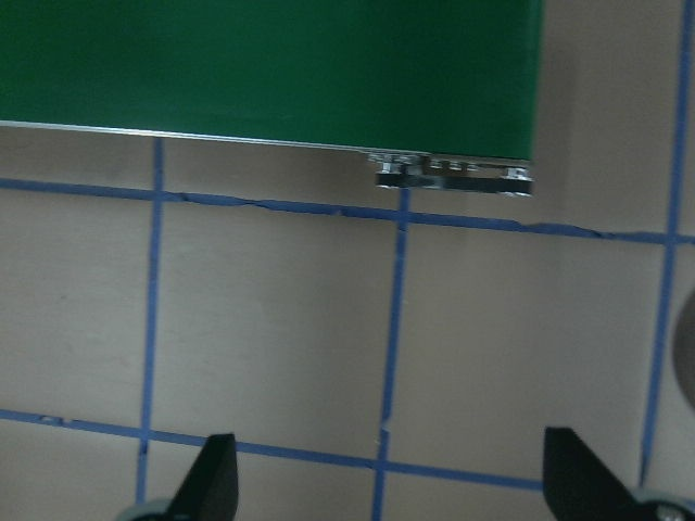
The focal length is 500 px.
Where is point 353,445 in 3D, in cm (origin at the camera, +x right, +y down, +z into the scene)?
(0.2, 18.2, 49.2)

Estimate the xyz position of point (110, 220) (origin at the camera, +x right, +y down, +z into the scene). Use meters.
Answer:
(-0.241, -0.039, 0.500)

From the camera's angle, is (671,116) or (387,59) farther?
(671,116)

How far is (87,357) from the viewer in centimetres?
51.2

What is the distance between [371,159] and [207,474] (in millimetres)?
358

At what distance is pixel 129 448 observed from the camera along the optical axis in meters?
0.515

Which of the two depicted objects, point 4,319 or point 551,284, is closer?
point 551,284

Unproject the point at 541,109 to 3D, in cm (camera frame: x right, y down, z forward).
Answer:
(17.2, -13.7, 45.6)

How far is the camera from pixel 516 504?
48.1 cm

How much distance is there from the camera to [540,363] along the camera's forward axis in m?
0.470

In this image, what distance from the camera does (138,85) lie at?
1.355 ft

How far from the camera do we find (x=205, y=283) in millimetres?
496

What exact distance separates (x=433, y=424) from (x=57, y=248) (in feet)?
1.361

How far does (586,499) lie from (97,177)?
0.509m

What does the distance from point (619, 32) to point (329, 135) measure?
280 mm

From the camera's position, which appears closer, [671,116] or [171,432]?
[671,116]

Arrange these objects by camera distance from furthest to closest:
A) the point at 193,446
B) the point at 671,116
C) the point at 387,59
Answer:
the point at 193,446 → the point at 671,116 → the point at 387,59

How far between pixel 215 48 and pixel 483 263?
0.979ft

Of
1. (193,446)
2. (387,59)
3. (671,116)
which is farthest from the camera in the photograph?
(193,446)

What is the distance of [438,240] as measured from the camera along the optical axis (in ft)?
1.548

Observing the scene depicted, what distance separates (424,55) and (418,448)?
14.00 inches

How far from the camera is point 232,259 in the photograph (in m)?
0.492

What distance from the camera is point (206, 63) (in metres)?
0.408
